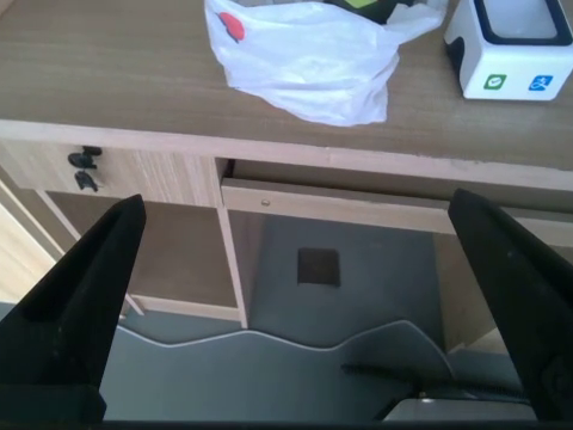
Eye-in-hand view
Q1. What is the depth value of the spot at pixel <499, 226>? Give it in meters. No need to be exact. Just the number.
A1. 0.11

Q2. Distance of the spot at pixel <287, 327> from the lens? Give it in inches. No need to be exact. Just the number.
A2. 39

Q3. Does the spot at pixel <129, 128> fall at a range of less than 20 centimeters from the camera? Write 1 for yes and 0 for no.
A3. 0

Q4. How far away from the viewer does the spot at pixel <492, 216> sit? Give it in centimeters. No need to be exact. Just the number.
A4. 12

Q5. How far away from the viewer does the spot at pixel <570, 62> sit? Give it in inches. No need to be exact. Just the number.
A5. 16

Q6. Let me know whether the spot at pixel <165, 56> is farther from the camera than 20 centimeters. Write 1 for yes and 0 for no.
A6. 1

